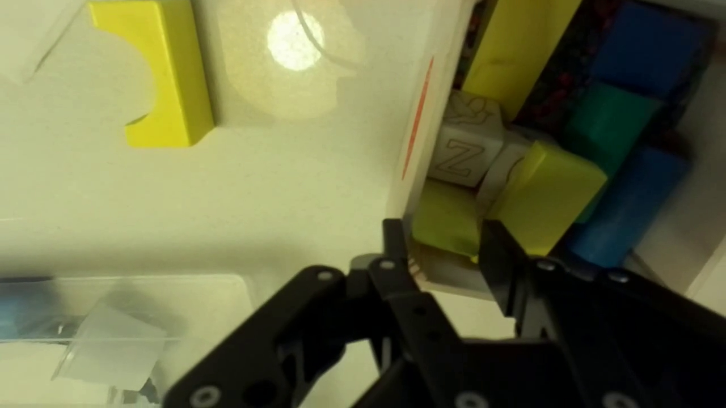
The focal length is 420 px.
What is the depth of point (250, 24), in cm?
19.1
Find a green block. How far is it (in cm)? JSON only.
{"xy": [609, 125], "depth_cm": 17.0}
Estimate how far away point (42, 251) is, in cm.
25.6
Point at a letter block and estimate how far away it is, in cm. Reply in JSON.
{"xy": [468, 139], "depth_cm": 16.6}
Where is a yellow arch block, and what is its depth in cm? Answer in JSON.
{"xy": [184, 85], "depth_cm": 18.2}
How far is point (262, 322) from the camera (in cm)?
9.9
